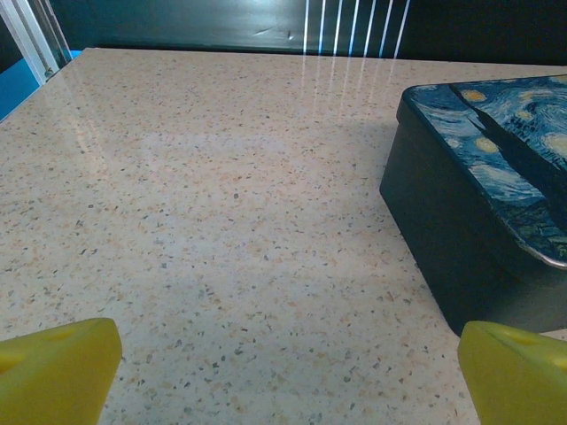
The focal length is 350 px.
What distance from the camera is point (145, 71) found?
0.380 metres

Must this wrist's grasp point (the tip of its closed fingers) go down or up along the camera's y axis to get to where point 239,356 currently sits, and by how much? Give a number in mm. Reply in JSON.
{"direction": "down", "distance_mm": 36}

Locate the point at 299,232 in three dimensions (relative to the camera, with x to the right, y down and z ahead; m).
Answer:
(0.011, 0.013, 0.223)

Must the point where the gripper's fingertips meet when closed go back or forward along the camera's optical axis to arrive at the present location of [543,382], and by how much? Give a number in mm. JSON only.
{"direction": "back", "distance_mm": 28}

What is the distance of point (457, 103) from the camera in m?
0.190

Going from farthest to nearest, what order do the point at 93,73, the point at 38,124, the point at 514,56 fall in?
the point at 514,56
the point at 93,73
the point at 38,124

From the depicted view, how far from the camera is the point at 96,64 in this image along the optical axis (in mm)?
392

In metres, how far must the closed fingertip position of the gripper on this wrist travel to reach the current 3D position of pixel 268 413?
0.079

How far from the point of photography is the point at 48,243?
21.3 cm

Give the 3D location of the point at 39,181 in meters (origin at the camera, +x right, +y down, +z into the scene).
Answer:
(-0.181, -0.023, 0.253)

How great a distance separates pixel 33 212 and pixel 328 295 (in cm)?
20.4

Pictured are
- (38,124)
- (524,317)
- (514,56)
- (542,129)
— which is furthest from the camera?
(514,56)

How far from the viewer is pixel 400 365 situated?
0.544 ft

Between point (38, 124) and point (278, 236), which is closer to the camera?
point (278, 236)

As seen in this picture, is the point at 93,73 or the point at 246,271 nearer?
the point at 246,271

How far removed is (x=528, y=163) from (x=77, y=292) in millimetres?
238

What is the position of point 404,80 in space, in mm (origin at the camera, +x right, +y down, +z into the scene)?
(132, -144, 374)

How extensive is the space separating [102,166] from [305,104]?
0.616 ft

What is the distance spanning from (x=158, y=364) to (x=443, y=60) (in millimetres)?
448

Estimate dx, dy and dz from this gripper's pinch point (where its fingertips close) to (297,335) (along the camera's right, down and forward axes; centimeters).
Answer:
(0.6, 2.9, 8.2)

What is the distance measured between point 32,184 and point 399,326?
10.53 inches

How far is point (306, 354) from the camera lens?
169mm

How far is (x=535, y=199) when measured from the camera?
13.9cm

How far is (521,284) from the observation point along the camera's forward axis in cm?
13.4

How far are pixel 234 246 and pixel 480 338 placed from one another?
15.2 centimetres

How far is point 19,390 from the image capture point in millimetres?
62
